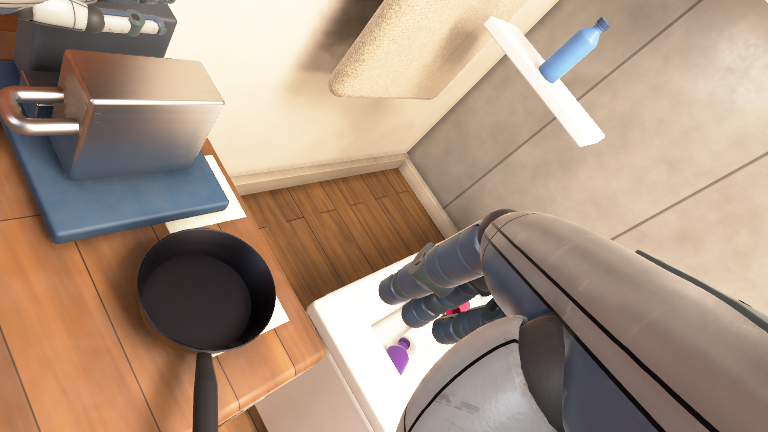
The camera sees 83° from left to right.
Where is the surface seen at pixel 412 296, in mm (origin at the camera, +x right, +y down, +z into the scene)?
(12, 34, 181)

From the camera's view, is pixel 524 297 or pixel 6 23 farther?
pixel 6 23

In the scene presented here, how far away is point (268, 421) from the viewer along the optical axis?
4.001 feet

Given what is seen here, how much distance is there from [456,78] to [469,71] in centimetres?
7.5

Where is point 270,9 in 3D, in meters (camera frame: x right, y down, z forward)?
(-0.278, -0.505, 1.062)

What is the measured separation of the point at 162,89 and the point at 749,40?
6.473 ft

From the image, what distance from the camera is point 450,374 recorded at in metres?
0.083

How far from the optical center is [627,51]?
180.1cm

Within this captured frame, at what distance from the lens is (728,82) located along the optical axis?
63.95 inches

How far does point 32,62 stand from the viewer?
1.553 ft

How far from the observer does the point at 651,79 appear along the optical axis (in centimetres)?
176.9

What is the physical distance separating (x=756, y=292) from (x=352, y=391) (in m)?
1.685

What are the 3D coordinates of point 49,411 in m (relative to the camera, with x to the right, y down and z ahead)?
(-0.290, 0.169, 0.376)

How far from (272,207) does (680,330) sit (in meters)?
1.839

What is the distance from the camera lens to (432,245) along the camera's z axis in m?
0.167

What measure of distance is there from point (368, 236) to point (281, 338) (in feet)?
5.082

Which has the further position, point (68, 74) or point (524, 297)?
point (68, 74)

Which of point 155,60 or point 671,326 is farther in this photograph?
point 155,60

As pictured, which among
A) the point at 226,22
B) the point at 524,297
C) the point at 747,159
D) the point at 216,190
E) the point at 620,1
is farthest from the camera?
the point at 620,1

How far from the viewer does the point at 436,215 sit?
2480 millimetres

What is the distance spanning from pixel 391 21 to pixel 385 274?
667 millimetres

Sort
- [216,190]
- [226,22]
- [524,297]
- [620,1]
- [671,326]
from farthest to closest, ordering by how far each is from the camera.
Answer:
[620,1] → [226,22] → [216,190] → [524,297] → [671,326]

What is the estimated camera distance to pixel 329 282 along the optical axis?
5.877 feet
